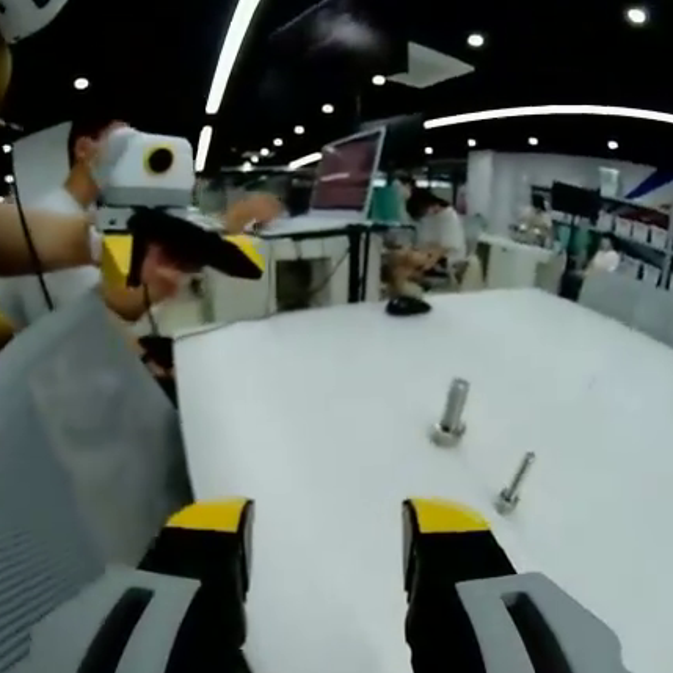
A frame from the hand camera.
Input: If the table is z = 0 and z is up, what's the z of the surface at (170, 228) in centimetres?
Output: 20.4
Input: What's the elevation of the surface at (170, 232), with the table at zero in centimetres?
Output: 20.1
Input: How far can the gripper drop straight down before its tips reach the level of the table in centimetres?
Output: 10.5
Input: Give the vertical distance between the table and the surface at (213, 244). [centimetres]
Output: 19.0
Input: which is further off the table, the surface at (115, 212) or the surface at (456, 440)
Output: surface at (115, 212)
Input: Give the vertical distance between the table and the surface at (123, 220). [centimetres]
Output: 21.7
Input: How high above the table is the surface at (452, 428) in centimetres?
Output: 1.7
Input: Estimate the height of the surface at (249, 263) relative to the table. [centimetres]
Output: 17.8
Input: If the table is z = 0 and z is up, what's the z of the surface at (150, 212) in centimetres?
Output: 22.0
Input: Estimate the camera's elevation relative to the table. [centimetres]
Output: 21.5
